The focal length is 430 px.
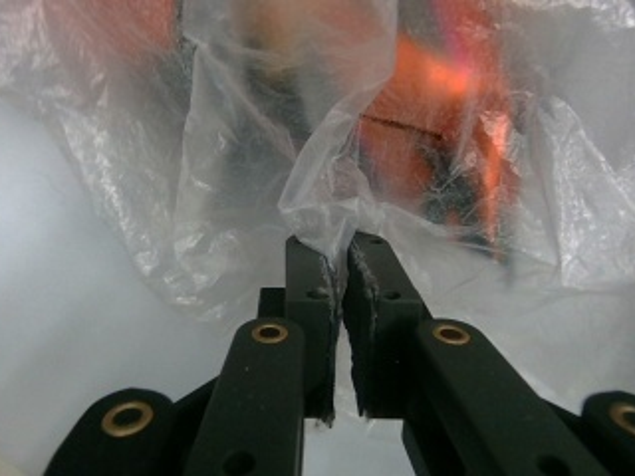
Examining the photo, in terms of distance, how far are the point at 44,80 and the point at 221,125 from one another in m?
0.08

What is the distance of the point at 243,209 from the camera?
16.3 cm

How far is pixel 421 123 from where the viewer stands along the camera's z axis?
0.607 feet

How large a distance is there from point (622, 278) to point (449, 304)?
80mm

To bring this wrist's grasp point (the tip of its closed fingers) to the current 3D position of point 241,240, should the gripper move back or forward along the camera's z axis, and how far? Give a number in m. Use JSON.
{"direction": "forward", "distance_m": 0.047}

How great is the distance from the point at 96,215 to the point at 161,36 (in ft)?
0.25

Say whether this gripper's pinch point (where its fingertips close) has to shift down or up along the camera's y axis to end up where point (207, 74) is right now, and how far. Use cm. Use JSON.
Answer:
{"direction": "up", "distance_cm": 7.1}

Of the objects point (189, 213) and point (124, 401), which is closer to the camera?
point (124, 401)

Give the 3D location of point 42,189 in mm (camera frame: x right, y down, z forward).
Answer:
(-109, -19, 165)

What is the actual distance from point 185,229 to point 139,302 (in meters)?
0.03

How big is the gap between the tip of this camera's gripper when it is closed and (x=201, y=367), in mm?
71

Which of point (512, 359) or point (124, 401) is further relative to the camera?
point (512, 359)

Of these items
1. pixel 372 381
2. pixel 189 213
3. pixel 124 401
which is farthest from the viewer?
pixel 189 213

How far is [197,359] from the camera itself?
0.15 m

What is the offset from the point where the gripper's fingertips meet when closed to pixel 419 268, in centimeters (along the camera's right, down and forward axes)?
(3.7, 0.5, 6.1)

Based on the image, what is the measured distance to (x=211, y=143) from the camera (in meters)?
0.17

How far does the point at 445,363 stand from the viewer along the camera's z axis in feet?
0.22

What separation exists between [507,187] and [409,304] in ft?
0.43

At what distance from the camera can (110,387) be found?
0.474 ft

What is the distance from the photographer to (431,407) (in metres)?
0.07

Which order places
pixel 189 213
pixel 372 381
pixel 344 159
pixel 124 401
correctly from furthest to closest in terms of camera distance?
pixel 189 213 > pixel 344 159 > pixel 372 381 > pixel 124 401

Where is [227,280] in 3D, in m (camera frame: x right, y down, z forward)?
(-0.034, 0.016, 0.160)

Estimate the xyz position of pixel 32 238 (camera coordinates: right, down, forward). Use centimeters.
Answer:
(-10.8, 0.0, 15.7)

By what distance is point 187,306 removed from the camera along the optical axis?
158mm

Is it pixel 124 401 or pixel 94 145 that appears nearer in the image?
pixel 124 401

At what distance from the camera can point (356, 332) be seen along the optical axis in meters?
0.09

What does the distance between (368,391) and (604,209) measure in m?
0.17
